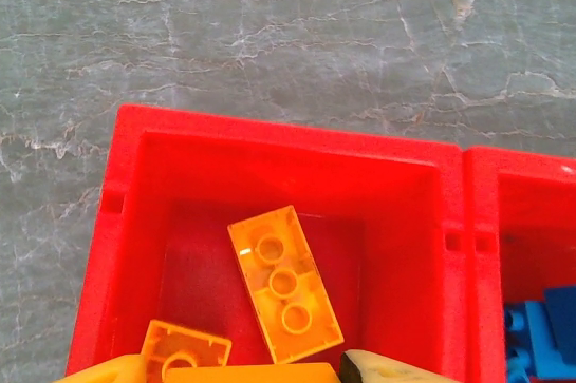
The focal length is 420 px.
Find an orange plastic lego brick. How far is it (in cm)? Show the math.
Location: (295, 314)
Edges: (258, 216), (310, 355)
Span in pixels = sqrt((310 - 258)^2 + (355 - 216)^2) = 148 px
Real span: about 6.4 cm
Depth = focal length * real span / span in pixels = 420 * 6.4 / 148 = 18.2 cm
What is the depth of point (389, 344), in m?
0.16
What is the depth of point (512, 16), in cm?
25.4
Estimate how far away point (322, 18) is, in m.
0.24
